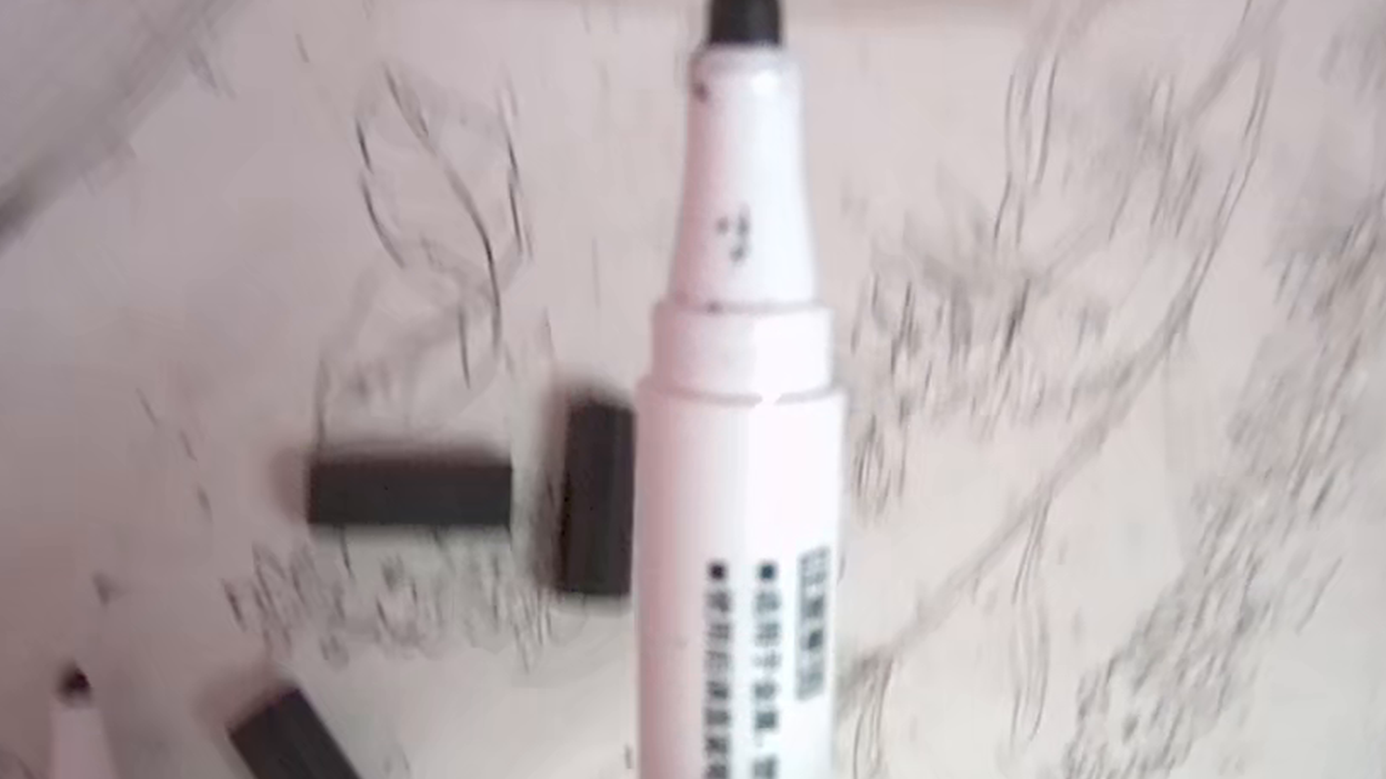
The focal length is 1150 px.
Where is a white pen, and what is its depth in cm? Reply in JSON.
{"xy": [742, 400], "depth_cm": 6.9}
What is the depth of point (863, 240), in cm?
23.3
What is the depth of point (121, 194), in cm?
20.1
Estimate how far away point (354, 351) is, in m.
0.206
